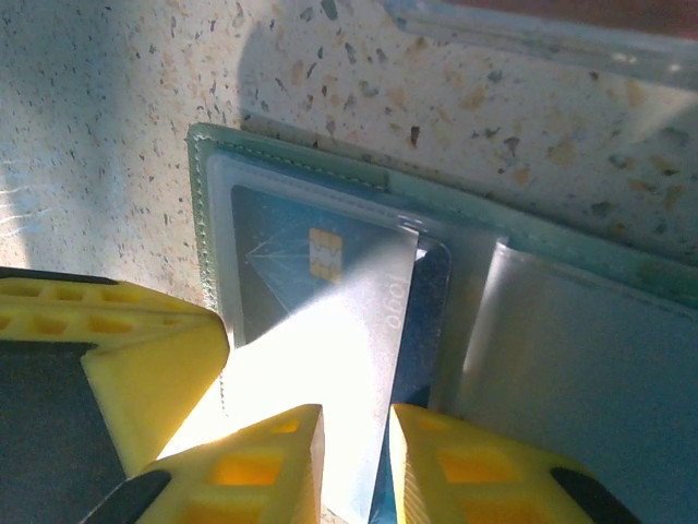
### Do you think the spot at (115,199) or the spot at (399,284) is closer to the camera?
the spot at (399,284)

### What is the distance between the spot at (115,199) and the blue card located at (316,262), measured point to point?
4.7 inches

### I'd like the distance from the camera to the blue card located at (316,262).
3.7 inches

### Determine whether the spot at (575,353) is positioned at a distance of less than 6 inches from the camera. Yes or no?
yes

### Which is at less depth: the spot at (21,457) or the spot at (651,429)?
the spot at (651,429)

